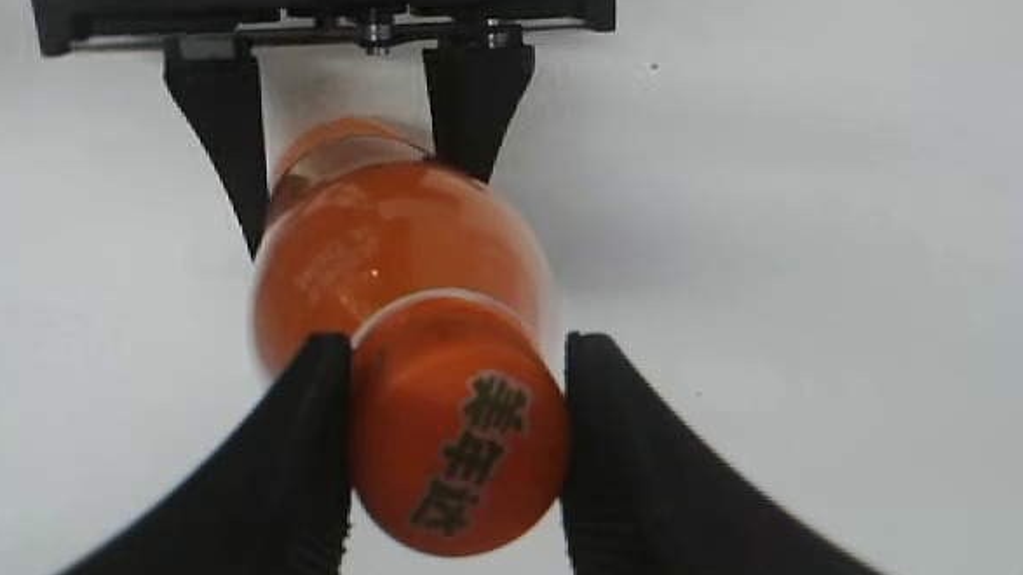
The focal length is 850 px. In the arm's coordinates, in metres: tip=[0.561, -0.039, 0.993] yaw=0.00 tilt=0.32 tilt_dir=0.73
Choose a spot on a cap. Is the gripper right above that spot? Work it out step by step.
Cap: at (460, 448)
Going straight down, the gripper lands at: (461, 406)
Gap right in the picture ≈ -0.004 m
Gap up in the picture ≈ 0.001 m
Picture right, in the arm's axes = (cos(yaw), sin(yaw)) = (cos(0.00), sin(0.00)) = (1.000, 0.000)
Picture up, in the arm's axes = (-sin(yaw), cos(yaw)) = (0.000, 1.000)
Move = gap right × picture right + gap up × picture up = -0.004 × (1.000, 0.000) + 0.001 × (0.000, 1.000) = (-0.004, 0.001) m
Target = tip + move = (0.561, -0.039) + (-0.004, 0.001) = (0.557, -0.038) m
Distance to move = √((-0.004)² + 0.001²) = 0.004 m
Lined up (within 0.02 m)? 0.004 < 0.02, so yes
